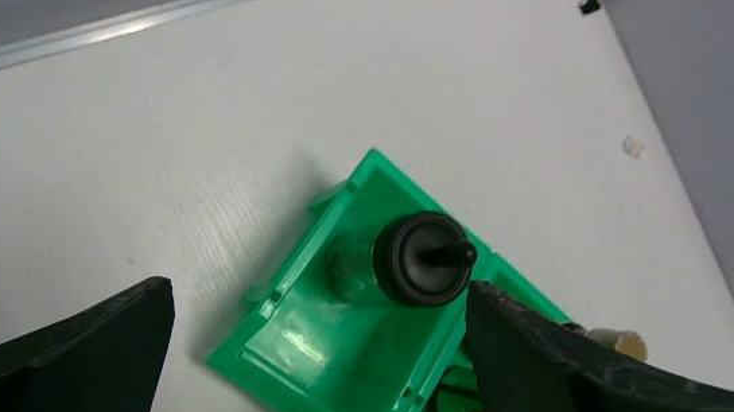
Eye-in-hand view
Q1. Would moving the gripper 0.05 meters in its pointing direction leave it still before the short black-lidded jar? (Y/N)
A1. Y.

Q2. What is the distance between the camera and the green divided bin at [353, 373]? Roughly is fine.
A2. 0.42 meters.

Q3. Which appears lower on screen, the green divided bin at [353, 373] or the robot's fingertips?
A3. The green divided bin at [353, 373].

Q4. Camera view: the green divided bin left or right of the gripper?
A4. Right.

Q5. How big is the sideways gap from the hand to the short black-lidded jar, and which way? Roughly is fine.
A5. 0.05 meters right.

